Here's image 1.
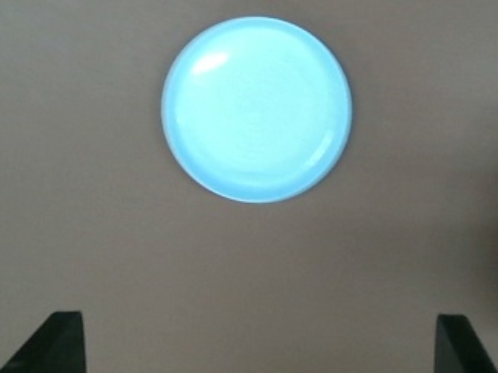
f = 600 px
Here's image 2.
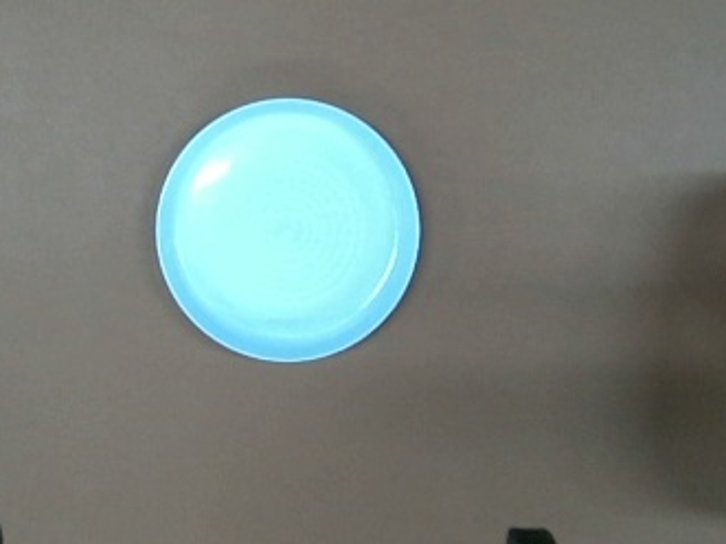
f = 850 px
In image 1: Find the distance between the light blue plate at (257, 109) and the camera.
I'd estimate 0.610 m.
